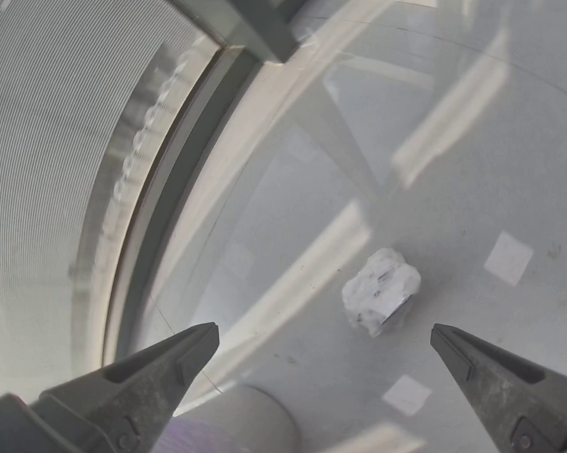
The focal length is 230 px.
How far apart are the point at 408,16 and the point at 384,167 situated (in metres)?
0.314

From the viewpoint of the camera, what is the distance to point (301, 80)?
395mm

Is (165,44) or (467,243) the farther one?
(165,44)

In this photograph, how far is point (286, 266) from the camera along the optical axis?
1.243ft

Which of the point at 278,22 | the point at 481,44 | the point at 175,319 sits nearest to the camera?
the point at 481,44

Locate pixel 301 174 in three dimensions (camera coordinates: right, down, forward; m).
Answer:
(0.030, -0.088, 0.382)

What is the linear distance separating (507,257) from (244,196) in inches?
17.58

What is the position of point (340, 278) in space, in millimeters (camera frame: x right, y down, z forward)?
(83, 78, 327)

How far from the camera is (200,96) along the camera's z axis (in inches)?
18.27

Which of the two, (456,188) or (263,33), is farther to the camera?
(263,33)

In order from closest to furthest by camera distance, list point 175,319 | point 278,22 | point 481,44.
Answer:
point 481,44 → point 278,22 → point 175,319

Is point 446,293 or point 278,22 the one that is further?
point 278,22

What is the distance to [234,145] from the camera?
1.539 ft

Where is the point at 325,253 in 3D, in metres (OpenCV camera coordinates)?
(0.063, 0.041, 0.345)

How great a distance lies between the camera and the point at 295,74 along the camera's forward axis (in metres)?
0.406

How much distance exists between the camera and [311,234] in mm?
361

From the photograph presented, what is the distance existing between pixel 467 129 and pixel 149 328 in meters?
0.830

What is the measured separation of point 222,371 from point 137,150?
53.1 cm

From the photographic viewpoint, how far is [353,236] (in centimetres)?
32.4

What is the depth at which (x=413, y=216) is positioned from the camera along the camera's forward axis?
27.8 centimetres

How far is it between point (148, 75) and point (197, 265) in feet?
1.417

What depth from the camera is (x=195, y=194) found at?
0.520 meters

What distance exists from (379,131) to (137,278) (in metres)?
0.677
